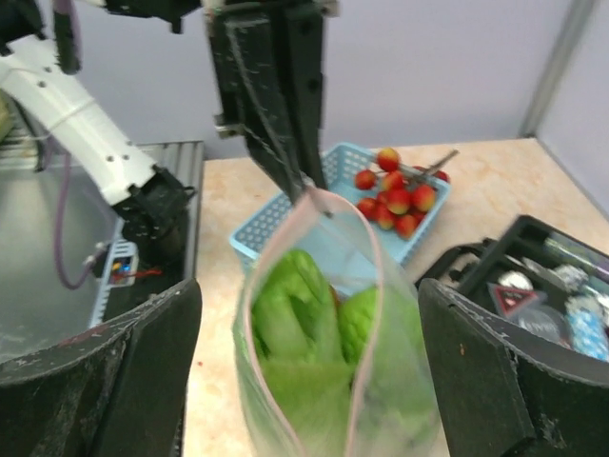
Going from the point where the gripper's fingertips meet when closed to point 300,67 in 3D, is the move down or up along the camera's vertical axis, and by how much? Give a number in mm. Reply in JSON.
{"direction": "up", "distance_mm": 114}

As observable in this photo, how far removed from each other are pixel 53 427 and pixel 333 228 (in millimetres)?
211

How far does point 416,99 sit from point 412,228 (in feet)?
1.155

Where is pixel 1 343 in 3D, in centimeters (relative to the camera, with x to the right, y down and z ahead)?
(-38.9, 14.7, 53.8)

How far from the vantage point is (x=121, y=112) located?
0.800 m

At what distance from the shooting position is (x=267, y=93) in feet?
0.791

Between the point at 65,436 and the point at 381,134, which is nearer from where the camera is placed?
the point at 65,436

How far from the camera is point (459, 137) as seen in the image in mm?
932

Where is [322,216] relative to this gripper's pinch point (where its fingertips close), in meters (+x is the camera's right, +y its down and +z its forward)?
(0.009, -0.029, 0.114)

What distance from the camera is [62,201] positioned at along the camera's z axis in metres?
0.728

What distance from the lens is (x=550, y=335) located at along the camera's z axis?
1.544ft

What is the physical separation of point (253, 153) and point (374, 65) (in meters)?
0.578

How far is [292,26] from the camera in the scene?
224 mm

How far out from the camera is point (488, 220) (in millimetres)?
697

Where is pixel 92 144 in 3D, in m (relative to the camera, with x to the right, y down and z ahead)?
(-0.249, -0.099, 0.492)

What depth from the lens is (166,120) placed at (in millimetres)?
821

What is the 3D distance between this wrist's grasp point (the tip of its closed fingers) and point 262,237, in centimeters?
46.6

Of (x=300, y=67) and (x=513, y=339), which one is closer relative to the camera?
(x=513, y=339)

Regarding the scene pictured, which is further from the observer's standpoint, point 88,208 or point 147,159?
point 88,208

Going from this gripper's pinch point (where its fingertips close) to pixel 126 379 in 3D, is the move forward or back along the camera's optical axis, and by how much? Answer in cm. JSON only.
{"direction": "back", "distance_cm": 5.8}

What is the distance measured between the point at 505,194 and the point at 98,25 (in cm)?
76.3

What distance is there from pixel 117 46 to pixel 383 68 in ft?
1.568

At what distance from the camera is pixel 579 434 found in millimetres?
58

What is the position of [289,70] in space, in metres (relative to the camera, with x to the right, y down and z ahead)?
(-0.008, -0.091, 0.238)

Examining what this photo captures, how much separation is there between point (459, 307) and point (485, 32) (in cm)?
81.6

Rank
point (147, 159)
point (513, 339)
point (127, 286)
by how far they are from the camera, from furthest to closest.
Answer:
point (127, 286) → point (147, 159) → point (513, 339)

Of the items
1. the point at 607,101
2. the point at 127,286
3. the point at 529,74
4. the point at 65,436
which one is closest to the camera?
the point at 65,436
